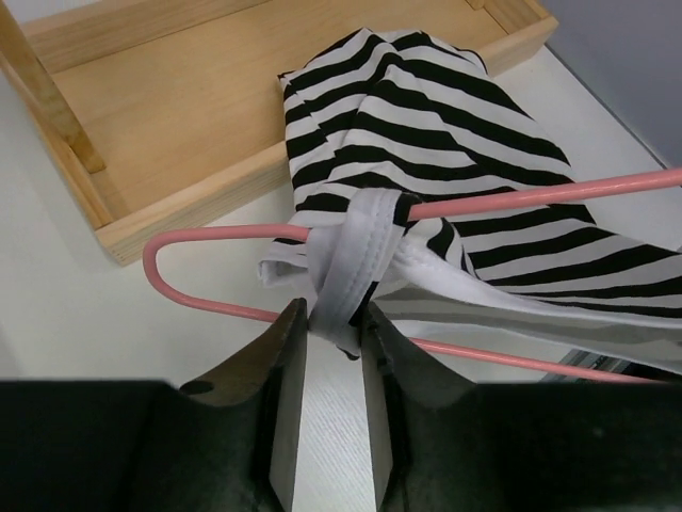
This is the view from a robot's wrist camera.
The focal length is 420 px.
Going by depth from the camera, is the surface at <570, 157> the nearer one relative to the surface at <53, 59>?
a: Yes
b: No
b: No
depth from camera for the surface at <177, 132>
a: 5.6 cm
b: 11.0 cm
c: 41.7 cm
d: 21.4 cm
c: 41.7 cm
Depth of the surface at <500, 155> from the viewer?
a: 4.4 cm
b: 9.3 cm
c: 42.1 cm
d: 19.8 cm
c: 42.1 cm
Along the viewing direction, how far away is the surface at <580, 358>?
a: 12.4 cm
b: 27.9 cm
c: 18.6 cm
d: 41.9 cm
d: 41.9 cm
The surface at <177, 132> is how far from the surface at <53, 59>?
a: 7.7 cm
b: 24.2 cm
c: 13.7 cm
c: 13.7 cm
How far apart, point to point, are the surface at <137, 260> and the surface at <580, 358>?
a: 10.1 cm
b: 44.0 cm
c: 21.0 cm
b: 44.0 cm
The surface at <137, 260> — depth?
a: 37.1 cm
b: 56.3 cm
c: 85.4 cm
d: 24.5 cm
a: 37.1 cm
